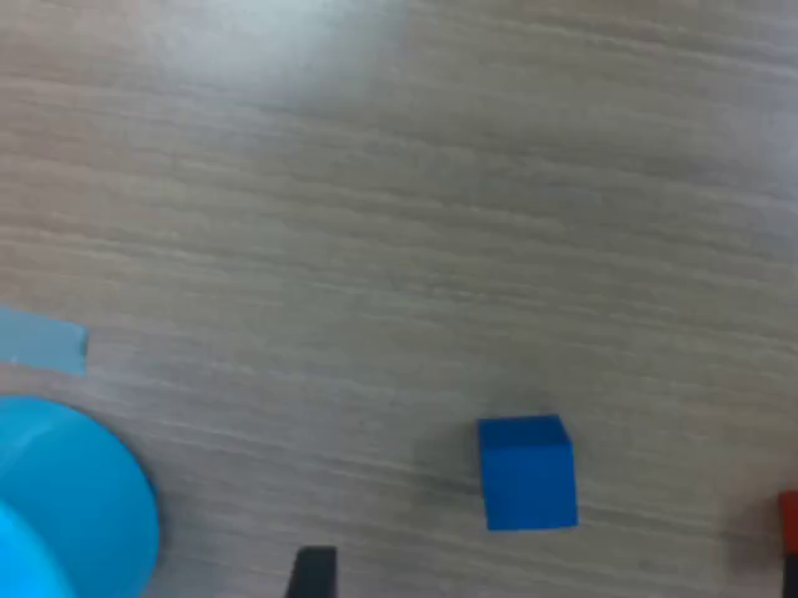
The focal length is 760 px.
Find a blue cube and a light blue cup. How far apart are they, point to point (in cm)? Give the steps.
Blue cube: pixel (525, 451), depth ≈ 21.3 cm
Light blue cup: pixel (79, 513), depth ≈ 19.4 cm
Gap across the image ≈ 11.6 cm
Depth gap = 21.3 - 19.4 = 1.9 cm
Distance = √(gap across the image² + depth gap²) = √(11.6² + 1.9²) = 11.8 cm
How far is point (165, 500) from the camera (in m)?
0.25
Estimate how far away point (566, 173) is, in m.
0.23
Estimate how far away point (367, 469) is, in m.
0.24
